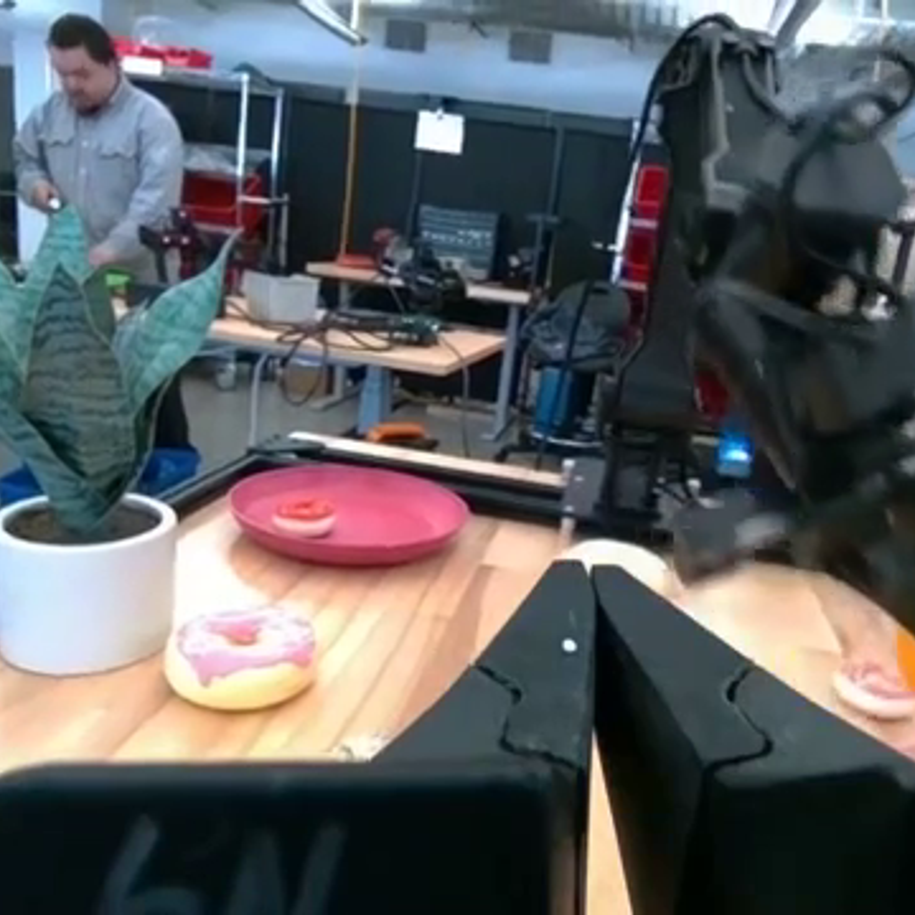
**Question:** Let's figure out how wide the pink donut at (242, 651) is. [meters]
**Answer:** 0.076 metres

